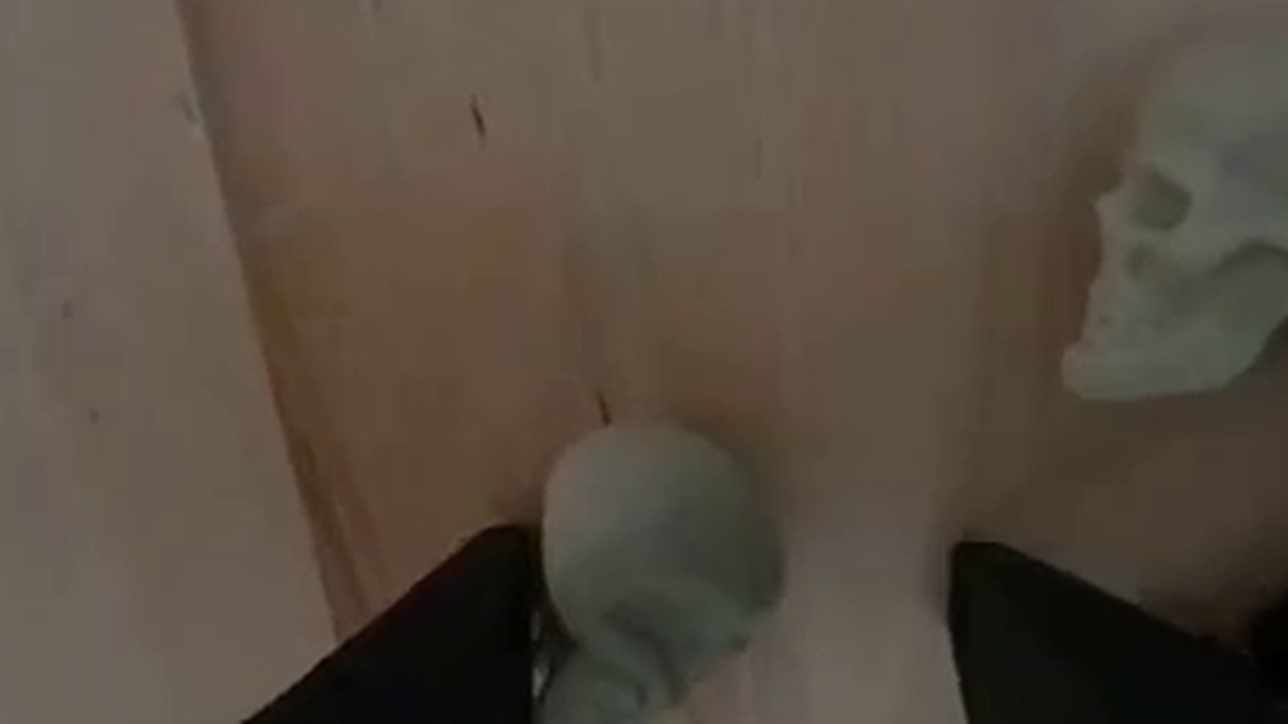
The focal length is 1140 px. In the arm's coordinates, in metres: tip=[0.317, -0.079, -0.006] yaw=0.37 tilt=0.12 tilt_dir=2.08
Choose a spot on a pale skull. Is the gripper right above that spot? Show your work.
Pale skull: at (645, 571)
Spot straight below the gripper: (803, 595)
Gap right in the picture ≈ -0.014 m
Gap up in the picture ≈ 0.008 m
Picture right, in the arm's axes = (cos(yaw), sin(yaw)) = (cos(0.37), sin(0.37)) = (0.932, 0.362)
Picture up, in the arm's axes = (-sin(yaw), cos(yaw)) = (-0.362, 0.932)
Move = gap right * picture right + gap up * picture up = -0.014 * (0.932, 0.362) + 0.008 * (-0.362, 0.932) = (-0.016, 0.002) m
Goal = tip + move = (0.317, -0.079) + (-0.016, 0.002) = (0.301, -0.077) m
Distance to move = sqrt((-0.016)^2 + 0.002^2) = 0.016 m
Lined up (within 0.02 m)? 0.016 < 0.02, so yes
